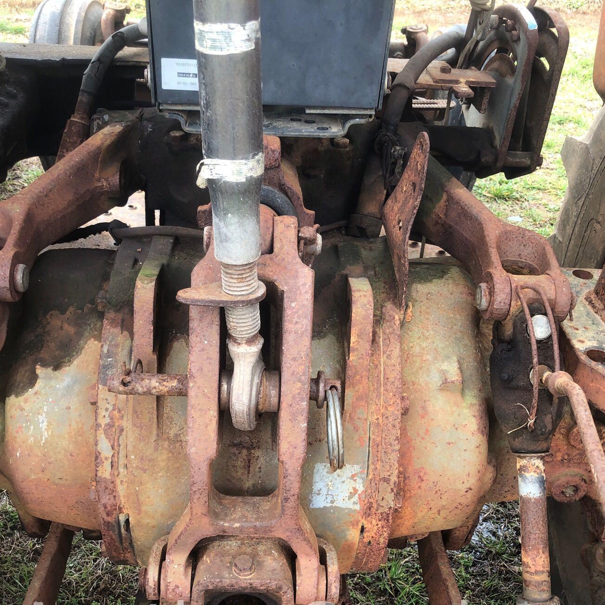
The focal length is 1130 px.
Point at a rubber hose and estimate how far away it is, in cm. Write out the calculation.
Location: (414, 75)
Edge pixels: (381, 125), (454, 26)
Size in the image = sqrt((454 - 381)^2 + (125 - 26)^2) = 123 px
Physical size ≈ 16.3 cm
Distance from the camera = focal length * physical size / size in the image = 1130 * 16.3 / 123 = 149.7 cm
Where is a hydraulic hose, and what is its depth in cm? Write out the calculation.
Location: (94, 85)
Edge pixels: (55, 159), (144, 18)
Size in the image = sqrt((144 - 55)^2 + (159 - 18)^2) = 167 px
Physical size ≈ 22.7 cm
Distance from the camera = focal length * physical size / size in the image = 1130 * 22.7 / 167 = 153.6 cm
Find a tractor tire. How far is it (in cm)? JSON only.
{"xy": [600, 184], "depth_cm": 158.7}
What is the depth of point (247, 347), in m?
1.075
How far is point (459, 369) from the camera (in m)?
1.268
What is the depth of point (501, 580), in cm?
182.2
